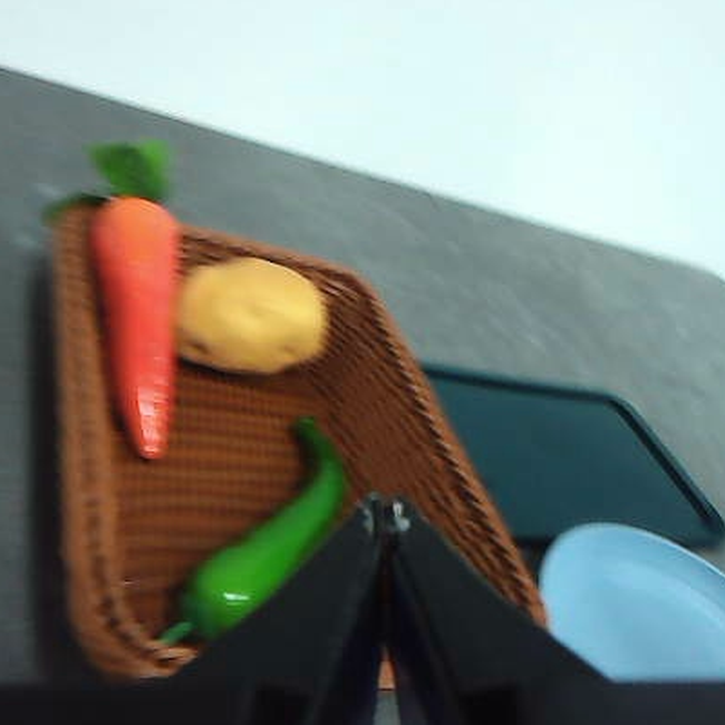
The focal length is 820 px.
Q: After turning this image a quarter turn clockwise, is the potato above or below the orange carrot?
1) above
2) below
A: 2)
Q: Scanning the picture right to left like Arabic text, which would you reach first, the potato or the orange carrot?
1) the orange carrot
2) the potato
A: 2)
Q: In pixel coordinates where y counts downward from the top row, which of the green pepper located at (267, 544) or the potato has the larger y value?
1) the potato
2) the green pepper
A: 2)
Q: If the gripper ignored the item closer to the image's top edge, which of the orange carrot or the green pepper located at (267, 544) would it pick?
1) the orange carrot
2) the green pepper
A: 2)
